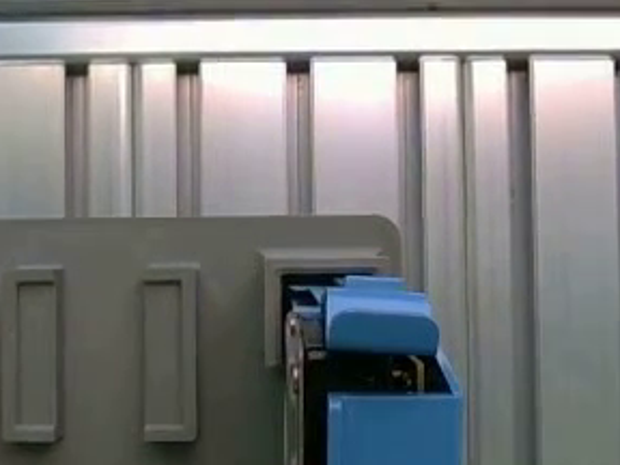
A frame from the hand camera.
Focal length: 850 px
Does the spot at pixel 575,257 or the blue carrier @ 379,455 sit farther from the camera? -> spot at pixel 575,257
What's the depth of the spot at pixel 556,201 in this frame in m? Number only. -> 0.308
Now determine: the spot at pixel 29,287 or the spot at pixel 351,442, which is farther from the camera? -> spot at pixel 29,287
